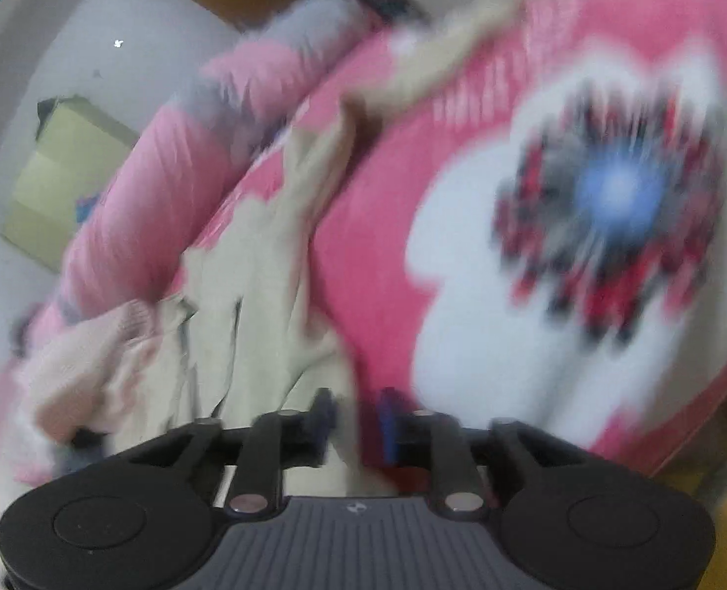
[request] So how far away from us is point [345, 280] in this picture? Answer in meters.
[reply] roughly 0.267 m
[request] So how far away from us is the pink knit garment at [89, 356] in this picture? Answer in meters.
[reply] roughly 0.630 m
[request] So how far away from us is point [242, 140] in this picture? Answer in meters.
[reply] roughly 0.811 m
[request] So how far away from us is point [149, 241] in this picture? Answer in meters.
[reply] roughly 0.768 m
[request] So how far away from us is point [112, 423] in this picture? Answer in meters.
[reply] roughly 0.630 m
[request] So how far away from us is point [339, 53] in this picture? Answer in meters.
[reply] roughly 0.782 m
